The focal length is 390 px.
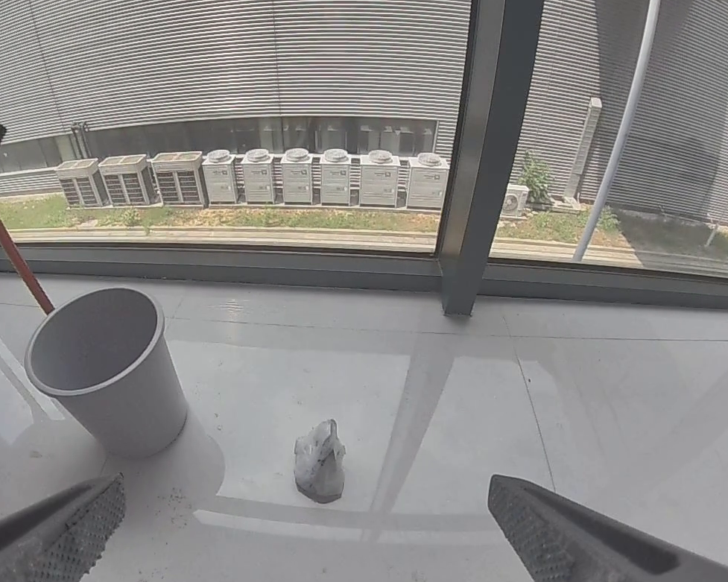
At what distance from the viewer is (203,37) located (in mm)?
655

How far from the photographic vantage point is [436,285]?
95.7 centimetres

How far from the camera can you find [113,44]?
637 mm

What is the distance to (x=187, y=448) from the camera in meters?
0.606

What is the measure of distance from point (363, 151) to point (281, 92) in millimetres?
218

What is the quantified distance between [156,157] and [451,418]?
86.8cm

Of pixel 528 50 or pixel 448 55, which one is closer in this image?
pixel 528 50

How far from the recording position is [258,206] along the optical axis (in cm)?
91.1

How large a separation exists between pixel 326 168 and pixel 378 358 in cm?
43.5

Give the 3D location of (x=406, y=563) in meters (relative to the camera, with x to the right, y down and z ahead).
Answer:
(0.074, 0.401, 0.503)

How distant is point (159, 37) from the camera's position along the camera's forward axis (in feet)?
2.110

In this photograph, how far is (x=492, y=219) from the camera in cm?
75.0

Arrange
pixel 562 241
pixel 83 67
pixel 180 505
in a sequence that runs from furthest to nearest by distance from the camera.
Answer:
pixel 562 241 > pixel 83 67 > pixel 180 505

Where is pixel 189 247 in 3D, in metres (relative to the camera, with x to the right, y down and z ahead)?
(-0.466, -0.118, 0.967)

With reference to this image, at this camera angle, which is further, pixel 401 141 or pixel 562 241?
pixel 562 241

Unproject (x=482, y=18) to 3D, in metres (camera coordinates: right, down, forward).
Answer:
(0.229, -0.491, 0.613)

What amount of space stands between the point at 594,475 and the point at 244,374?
699mm

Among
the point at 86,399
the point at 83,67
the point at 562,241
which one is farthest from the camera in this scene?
the point at 562,241

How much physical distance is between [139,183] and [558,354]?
3.561ft

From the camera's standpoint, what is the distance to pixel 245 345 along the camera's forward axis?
0.801m

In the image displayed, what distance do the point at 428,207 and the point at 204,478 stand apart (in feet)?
2.455

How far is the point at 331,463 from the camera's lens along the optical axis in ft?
1.839
